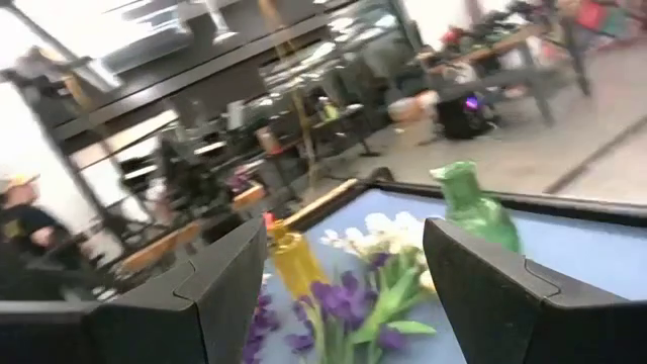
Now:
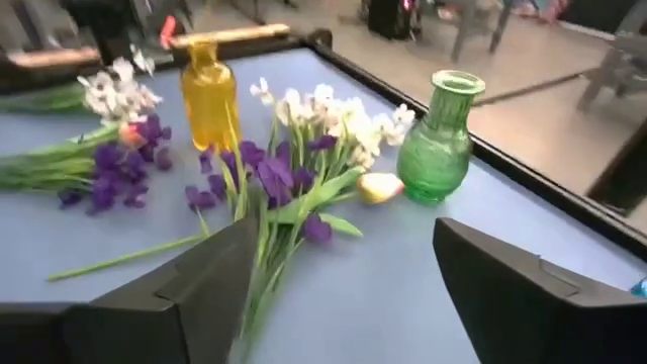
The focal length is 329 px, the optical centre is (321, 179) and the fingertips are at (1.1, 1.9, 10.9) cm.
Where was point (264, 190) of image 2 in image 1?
[338, 318]
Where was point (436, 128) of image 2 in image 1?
[462, 210]
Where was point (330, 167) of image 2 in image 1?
[396, 279]
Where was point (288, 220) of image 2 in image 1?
[365, 339]
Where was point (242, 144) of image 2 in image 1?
[312, 286]
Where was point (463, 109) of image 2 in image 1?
[472, 185]
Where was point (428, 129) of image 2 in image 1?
[454, 214]
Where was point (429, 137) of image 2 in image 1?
[458, 219]
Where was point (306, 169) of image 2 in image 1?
[374, 288]
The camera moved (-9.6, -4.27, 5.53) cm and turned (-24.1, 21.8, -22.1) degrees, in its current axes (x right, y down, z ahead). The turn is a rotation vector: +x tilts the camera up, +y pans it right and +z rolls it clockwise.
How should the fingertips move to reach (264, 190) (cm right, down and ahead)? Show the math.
Match in image 1: (338, 318)
Lens distortion: small
With the camera's turn undone = (338, 318) rotated by (24.1, -21.8, 22.1) degrees = (186, 150)
Parallax in x = 186 - 264 = -78 px
Pixels from centre = 186 - 321 = -135 px
Depth = (focal length * move right - pixels from centre * move ahead) / parallax = (329 * (-9.6) - (-135) * 5.53) / (-78) = (-3158.4 - (-746.55)) / (-78) = -2411.85 / (-78) = 30.9 cm
Right of the camera = (x - centre x) * depth / focal length = (264 - 321) * 30.9 / 329 = -5.4 cm
Down from the camera = (y - centre y) * depth / focal length = (190 - 179) * 30.9 / 329 = 1.0 cm
From the fingertips = (right, down, depth) - fingertips = (-5.4, 1.0, 30.9) - (1.1, 1.9, 10.9) = (-6.5, -0.9, 20.0) cm
Between the fingers? no
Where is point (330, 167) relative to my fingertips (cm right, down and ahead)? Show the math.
Match in image 1: (396, 279)
Lens distortion: small
With the camera's turn undone = (396, 279) rotated by (24.1, -21.8, 22.1) degrees = (255, 135)
Parallax in x = 255 - 330 = -75 px
Pixels from centre = 255 - 321 = -66 px
Depth = (focal length * move right - pixels from centre * move ahead) / parallax = (329 * (-9.6) - (-66) * 5.53) / (-75) = (-3158.4 - (-364.98)) / (-75) = -2793.42 / (-75) = 37.2 cm
Right of the camera = (x - centre x) * depth / focal length = (330 - 321) * 37.2 / 329 = 1.0 cm
Down from the camera = (y - centre y) * depth / focal length = (167 - 179) * 37.2 / 329 = -1.4 cm
From the fingertips = (right, down, depth) - fingertips = (1.0, -1.4, 37.2) - (1.1, 1.9, 10.9) = (-0.1, -3.3, 26.3) cm
Between the fingers? no
